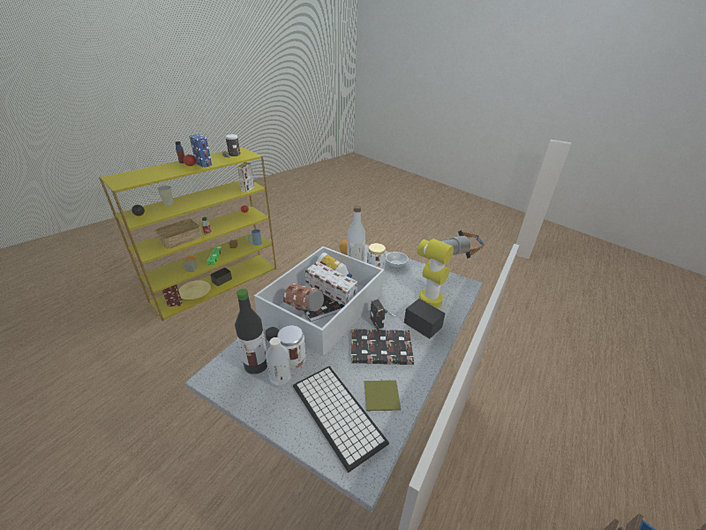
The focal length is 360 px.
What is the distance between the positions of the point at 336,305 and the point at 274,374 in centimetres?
39.9

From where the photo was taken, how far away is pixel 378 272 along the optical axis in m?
1.410

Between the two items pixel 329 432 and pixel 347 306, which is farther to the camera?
pixel 347 306

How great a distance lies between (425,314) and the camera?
1258 mm

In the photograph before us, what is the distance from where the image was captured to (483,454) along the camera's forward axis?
1698 mm

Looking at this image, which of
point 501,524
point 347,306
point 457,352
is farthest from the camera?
point 457,352

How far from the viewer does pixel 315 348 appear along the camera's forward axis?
118.9cm

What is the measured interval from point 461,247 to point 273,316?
33.50 inches

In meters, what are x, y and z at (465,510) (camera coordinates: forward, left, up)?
(1.503, -0.474, -1.032)

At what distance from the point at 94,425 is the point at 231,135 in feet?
5.877

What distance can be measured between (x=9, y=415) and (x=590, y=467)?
2.853 metres

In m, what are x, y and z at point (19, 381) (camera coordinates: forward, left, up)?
(1.969, 1.840, -0.641)

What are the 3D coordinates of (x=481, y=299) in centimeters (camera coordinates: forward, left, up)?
(263.7, -95.0, -25.8)

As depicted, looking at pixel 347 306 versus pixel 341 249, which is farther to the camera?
pixel 341 249

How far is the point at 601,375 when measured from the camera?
2.094 metres

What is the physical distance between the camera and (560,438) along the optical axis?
5.813 feet

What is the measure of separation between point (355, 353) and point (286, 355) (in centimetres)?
25.0

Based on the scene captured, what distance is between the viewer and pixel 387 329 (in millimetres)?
1271

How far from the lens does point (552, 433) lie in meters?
1.794

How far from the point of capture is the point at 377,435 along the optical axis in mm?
947

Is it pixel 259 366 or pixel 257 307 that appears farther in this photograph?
pixel 257 307

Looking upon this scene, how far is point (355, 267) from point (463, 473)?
3.525ft

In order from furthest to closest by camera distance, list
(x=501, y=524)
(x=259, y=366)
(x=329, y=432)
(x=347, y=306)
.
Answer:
(x=501, y=524)
(x=347, y=306)
(x=259, y=366)
(x=329, y=432)
